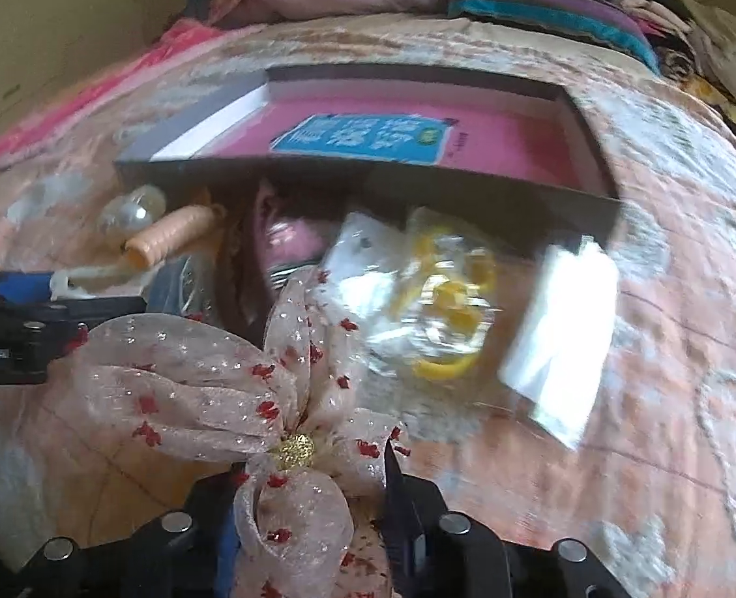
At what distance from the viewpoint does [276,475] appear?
0.093m

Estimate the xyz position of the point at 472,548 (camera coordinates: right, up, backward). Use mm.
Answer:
(22, -48, -66)

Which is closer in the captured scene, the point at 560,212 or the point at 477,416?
the point at 477,416

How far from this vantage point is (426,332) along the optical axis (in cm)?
14.3

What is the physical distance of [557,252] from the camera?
0.156 meters

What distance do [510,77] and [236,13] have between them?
1217 millimetres

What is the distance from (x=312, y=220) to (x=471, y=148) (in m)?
0.138

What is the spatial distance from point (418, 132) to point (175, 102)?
14.22 inches

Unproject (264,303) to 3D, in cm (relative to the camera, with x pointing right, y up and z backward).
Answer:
(-3.8, -0.1, -14.3)

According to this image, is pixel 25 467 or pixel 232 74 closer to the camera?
pixel 25 467

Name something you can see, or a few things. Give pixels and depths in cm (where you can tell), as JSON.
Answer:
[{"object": "white packet", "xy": [559, 337], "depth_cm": 13.7}, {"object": "sheer pink bow", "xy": [252, 402], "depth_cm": 10.2}, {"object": "peach quilt", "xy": [710, 441]}, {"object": "box", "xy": [586, 135], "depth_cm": 22.4}]

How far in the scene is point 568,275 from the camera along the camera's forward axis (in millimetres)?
151

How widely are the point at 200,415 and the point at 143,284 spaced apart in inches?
3.68

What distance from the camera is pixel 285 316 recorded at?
122mm

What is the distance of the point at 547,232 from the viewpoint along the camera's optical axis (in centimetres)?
16.9

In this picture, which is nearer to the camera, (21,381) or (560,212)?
(21,381)

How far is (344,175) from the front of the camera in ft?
0.594

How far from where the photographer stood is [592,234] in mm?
161
